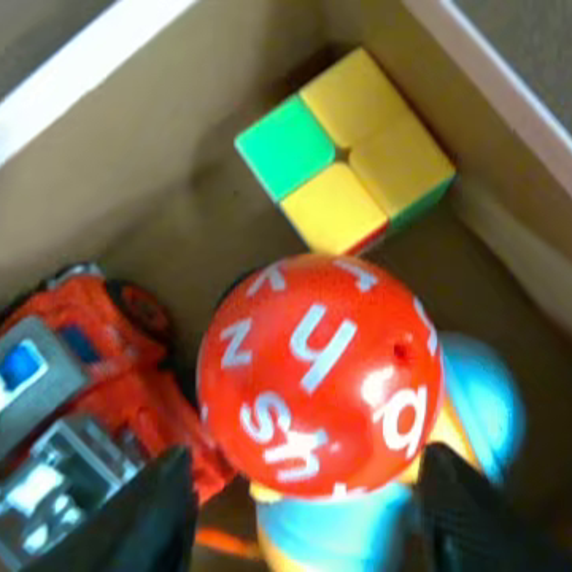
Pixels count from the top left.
(1) Quick check: width of the red ball? Use mm.
Solution: 58
(2) Camera-to-red ball range? Use mm.
Solution: 110
